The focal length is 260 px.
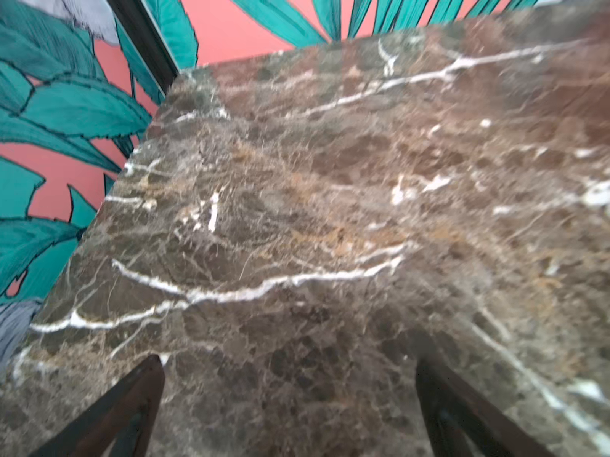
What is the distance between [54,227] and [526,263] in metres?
0.406

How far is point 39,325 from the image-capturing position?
0.615ft

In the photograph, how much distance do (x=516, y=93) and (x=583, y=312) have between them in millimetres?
174

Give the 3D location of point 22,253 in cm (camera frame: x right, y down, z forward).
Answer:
(-27.1, 2.2, 22.8)

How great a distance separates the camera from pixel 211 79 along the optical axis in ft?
1.102

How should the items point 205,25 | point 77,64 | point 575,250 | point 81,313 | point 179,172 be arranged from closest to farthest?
point 575,250 → point 81,313 → point 179,172 → point 77,64 → point 205,25

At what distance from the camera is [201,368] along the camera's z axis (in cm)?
15.5

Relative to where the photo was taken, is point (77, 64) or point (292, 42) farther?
point (292, 42)

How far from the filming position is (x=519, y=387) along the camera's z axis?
0.131 metres

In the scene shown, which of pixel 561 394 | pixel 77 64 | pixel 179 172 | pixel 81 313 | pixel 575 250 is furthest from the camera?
pixel 77 64

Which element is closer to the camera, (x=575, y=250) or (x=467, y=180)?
(x=575, y=250)

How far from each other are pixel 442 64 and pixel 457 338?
24.9cm

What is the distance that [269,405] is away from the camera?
0.462 ft

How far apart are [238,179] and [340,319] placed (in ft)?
0.476

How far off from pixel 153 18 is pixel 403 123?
1.245 feet

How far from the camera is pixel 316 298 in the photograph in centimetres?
16.6

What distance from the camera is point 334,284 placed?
169mm

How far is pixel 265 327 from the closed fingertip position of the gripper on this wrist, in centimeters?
6.9

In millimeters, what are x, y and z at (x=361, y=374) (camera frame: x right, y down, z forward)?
(30, 73, 142)

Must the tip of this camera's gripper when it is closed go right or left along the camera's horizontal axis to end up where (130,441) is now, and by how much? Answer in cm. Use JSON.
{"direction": "left", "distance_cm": 4.7}

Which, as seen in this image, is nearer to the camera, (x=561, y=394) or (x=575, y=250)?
(x=561, y=394)

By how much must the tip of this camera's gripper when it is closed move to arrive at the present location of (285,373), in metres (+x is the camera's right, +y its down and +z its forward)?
(-0.004, 0.029, 0.052)

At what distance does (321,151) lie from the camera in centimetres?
23.1

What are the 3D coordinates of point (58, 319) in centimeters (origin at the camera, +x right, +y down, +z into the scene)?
(-19.1, 6.6, 18.7)

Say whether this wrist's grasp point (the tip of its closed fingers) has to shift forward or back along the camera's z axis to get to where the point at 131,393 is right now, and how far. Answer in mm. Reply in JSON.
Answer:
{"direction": "back", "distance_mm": 21}

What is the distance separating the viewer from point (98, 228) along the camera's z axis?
0.754ft

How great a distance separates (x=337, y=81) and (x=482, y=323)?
0.249 m
